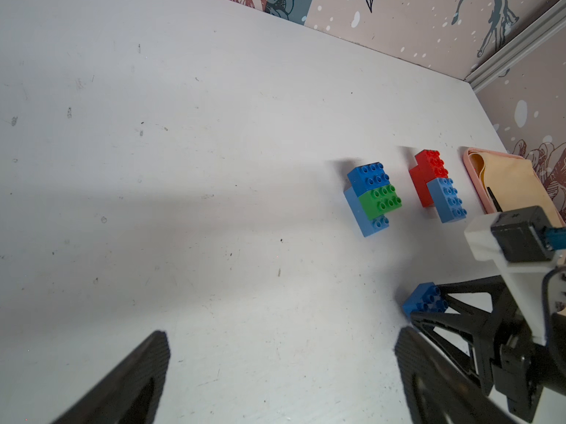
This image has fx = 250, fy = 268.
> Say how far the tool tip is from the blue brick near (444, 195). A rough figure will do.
38 centimeters
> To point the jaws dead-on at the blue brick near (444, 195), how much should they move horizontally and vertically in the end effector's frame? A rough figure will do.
25 centimeters to the right / 8 centimeters down
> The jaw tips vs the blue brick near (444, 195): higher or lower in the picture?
lower
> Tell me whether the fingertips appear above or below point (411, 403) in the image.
above
